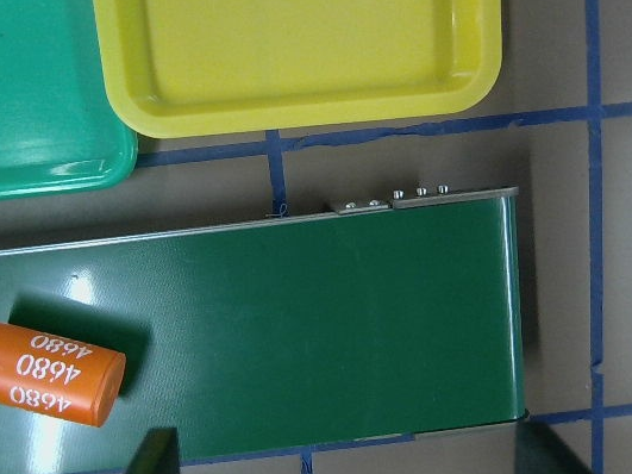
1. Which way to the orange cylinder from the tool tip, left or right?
left
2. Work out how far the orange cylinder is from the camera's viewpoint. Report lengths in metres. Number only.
0.336
